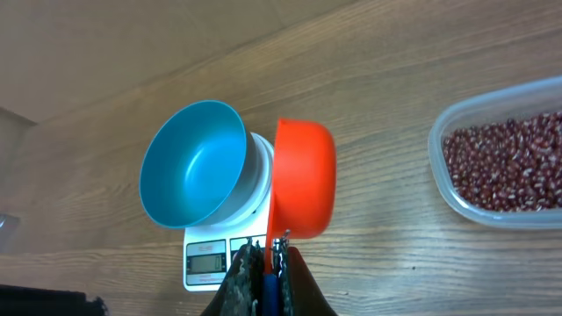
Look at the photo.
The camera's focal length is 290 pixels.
Query: How far is pixel (x=180, y=254) from pixel (x=216, y=16), in m? Reply in plain English.
Result: The actual distance between pixel (x=180, y=254) and pixel (x=216, y=16) is close to 0.406 metres.
Query: Which is the more distant of pixel (x=280, y=43) and pixel (x=180, y=254)? Reply in plain English.
Result: From the camera's viewpoint, the farther of pixel (x=280, y=43) and pixel (x=180, y=254) is pixel (x=280, y=43).
Query: What's the z-distance of pixel (x=216, y=16) from the camera, in m? Reply in plain English.
Result: Pixel (x=216, y=16) is at a depth of 0.503 metres.
Query: What's the depth of pixel (x=320, y=280) in this frame, in m? Reply in plain English.
Result: The estimated depth of pixel (x=320, y=280) from the camera is 0.329 metres.
